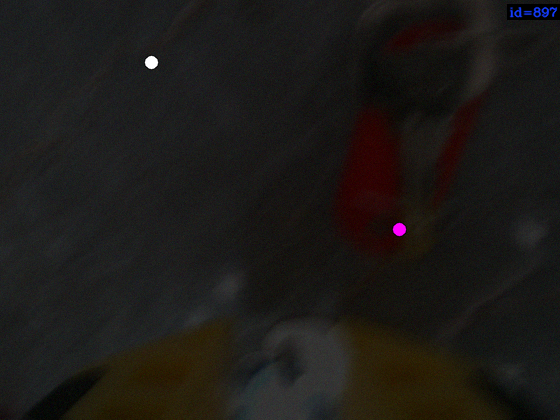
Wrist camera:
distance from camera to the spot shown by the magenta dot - 0.078 m
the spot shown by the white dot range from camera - 0.082 m
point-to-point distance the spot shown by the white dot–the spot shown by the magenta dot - 0.071 m
